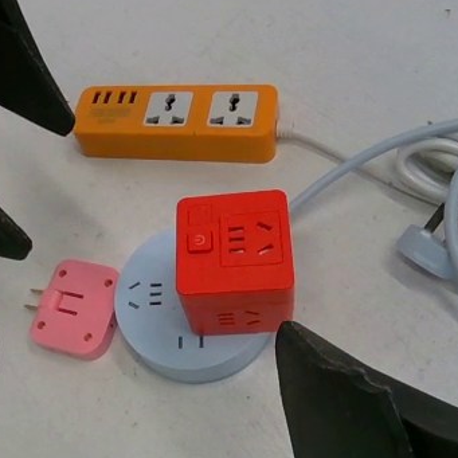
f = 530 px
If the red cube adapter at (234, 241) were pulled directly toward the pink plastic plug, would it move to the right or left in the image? Left
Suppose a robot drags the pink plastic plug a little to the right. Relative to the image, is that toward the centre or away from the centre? Toward the centre
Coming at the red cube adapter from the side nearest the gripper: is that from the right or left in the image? Left
